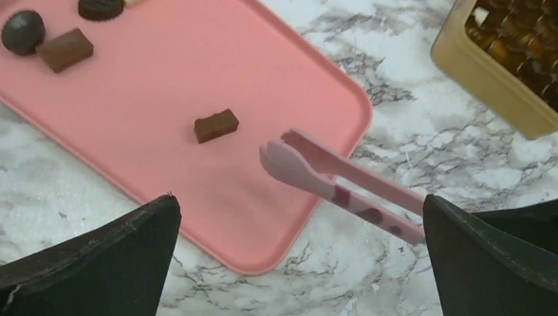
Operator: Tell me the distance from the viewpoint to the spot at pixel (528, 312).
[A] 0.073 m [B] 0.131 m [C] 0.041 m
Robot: [A] 0.073 m
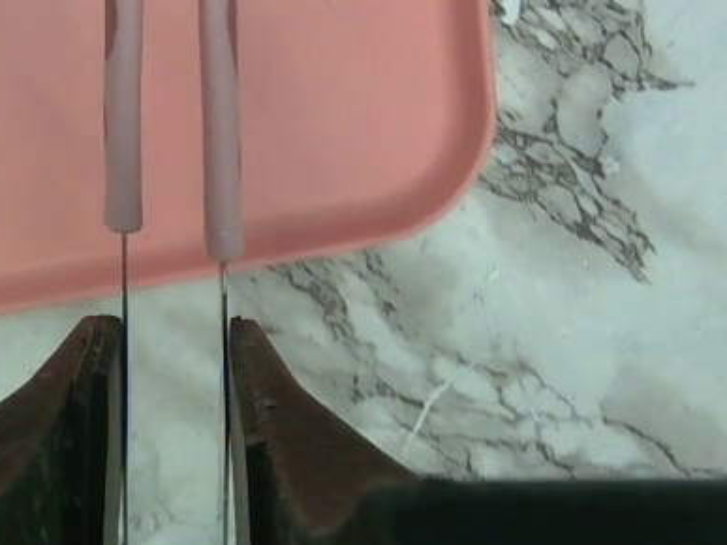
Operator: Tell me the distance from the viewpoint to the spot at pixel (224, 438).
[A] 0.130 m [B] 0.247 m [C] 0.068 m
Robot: [B] 0.247 m
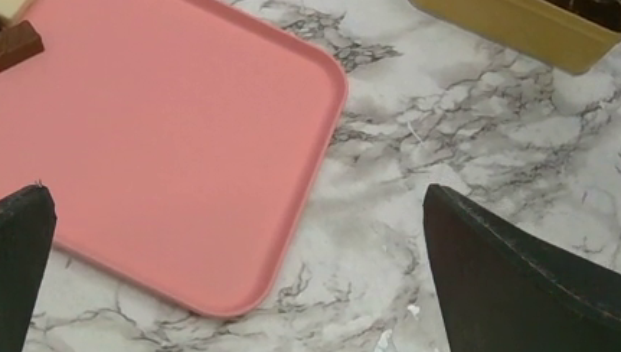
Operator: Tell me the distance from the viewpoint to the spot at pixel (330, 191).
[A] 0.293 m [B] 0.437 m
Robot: [B] 0.437 m
